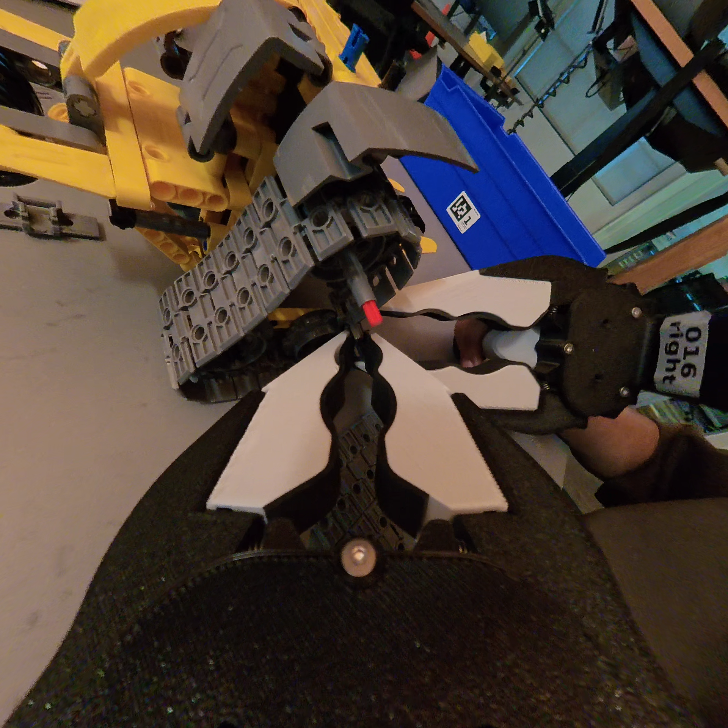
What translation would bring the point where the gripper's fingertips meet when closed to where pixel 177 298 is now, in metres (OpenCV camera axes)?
(-0.075, -0.012, -0.031)

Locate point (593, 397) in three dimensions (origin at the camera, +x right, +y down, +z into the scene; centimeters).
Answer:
(12.5, 1.8, 16.6)

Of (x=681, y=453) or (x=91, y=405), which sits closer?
(x=91, y=405)

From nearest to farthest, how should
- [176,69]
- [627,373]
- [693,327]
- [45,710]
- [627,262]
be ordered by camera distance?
[45,710] → [176,69] → [693,327] → [627,373] → [627,262]

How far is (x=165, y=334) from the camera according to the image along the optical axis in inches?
5.12

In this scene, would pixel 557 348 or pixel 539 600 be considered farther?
pixel 557 348

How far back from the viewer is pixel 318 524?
14.1 cm

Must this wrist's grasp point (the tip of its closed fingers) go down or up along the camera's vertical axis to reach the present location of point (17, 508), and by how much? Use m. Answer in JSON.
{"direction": "down", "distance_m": 0.060}

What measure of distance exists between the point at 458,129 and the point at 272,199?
0.374 m

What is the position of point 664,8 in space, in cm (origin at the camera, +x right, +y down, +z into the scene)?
(97.0, -114.8, 98.5)

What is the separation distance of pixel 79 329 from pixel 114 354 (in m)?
0.016

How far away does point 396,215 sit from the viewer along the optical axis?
0.095m

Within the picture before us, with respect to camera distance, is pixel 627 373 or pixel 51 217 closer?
pixel 51 217

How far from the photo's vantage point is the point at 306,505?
0.068 metres

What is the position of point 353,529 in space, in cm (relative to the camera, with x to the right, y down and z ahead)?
(-0.5, 8.1, 14.9)

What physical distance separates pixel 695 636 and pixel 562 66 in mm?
6947

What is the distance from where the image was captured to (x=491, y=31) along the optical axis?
4525 mm

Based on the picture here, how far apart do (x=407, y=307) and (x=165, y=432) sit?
0.121 m

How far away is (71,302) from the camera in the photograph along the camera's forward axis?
12.9cm

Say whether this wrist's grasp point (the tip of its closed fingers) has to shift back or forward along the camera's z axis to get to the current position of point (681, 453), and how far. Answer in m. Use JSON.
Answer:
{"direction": "forward", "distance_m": 0.146}

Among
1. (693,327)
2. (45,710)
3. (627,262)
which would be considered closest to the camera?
(45,710)

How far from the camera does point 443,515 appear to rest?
64 mm

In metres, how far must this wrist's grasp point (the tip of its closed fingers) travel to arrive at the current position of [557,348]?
0.105

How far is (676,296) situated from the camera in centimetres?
283.0

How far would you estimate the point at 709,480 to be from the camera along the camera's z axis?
274 millimetres

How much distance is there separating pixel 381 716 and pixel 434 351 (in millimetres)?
248

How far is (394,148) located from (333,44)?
1.85 inches
